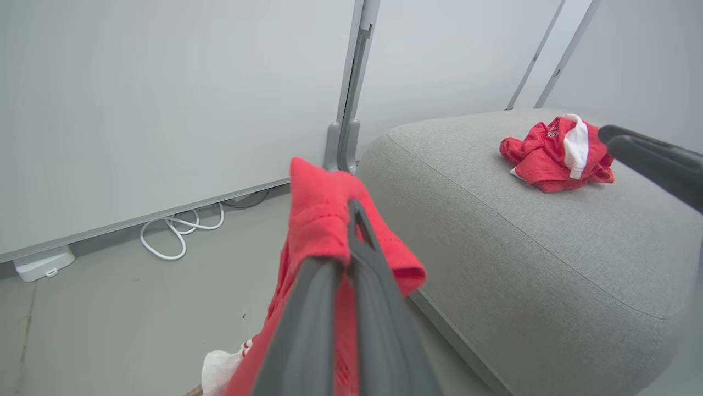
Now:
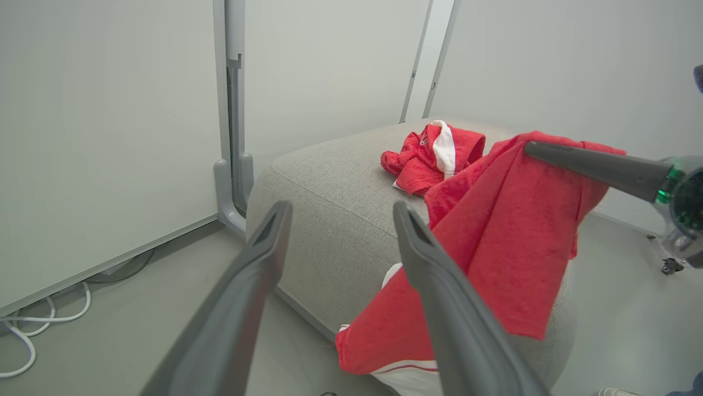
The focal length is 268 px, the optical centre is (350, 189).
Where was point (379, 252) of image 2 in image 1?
[488, 230]
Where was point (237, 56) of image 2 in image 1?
[368, 26]
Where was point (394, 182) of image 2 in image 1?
[512, 169]
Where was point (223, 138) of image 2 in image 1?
[341, 102]
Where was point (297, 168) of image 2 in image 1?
[414, 140]
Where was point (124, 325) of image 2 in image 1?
[247, 243]
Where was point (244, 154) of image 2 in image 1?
[354, 119]
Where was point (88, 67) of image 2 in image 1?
[257, 29]
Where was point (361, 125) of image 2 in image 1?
[464, 106]
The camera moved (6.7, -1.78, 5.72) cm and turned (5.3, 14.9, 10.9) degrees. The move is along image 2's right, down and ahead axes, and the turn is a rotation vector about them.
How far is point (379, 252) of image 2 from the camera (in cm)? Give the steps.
Match in image 1: (488, 230)
Lens distortion: small
Corrected for the turn = (488, 230) rotated by (-5.3, -14.9, -10.9) degrees = (417, 232)
Parallax in x = 417 − 379 = 38 px
Pixels from centre = 417 − 350 = 67 px
Depth = (focal length × move right − pixels from centre × move ahead) / parallax = (268 × 6.7 − 67 × 5.72) / 38 = (1795.6 − 383.24) / 38 = 1412.36 / 38 = 37.2 cm
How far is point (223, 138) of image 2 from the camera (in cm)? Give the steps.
Match in image 1: (341, 102)
Lens distortion: small
Corrected for the turn = (341, 102) rotated by (-5.3, -14.9, -10.9) degrees = (256, 135)
Parallax in x = 256 − 223 = 33 px
Pixels from centre = 256 − 350 = -94 px
Depth = (focal length × move right − pixels from centre × move ahead) / parallax = (268 × 6.7 − (-94) × 5.72) / 33 = (1795.6 − (-537.68)) / 33 = 2333.28 / 33 = 70.7 cm
